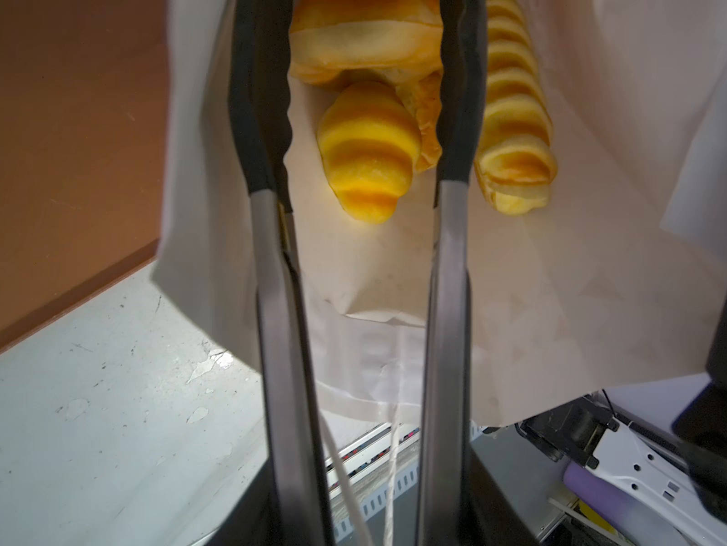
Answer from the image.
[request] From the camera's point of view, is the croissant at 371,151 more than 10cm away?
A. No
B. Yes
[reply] B
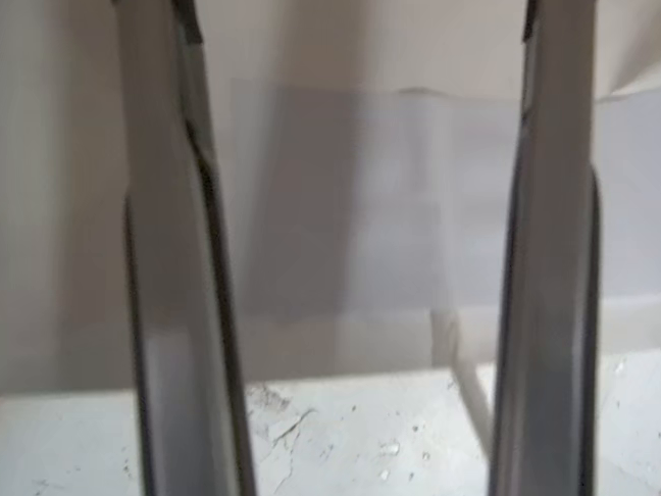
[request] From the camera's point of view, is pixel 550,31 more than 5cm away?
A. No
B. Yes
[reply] B
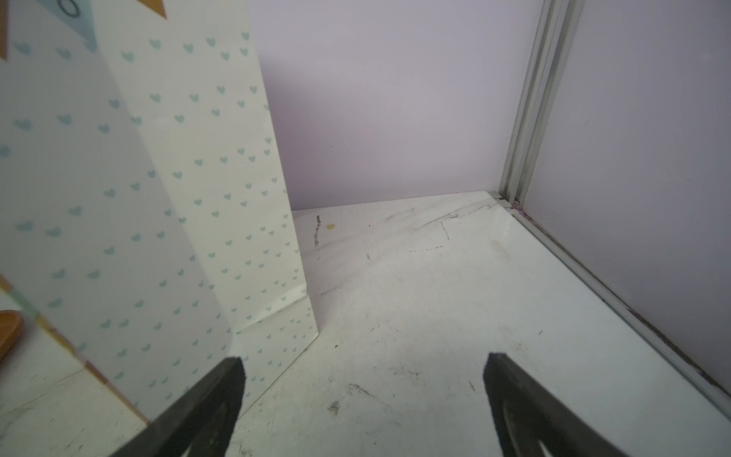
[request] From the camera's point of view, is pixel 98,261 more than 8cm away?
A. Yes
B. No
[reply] A
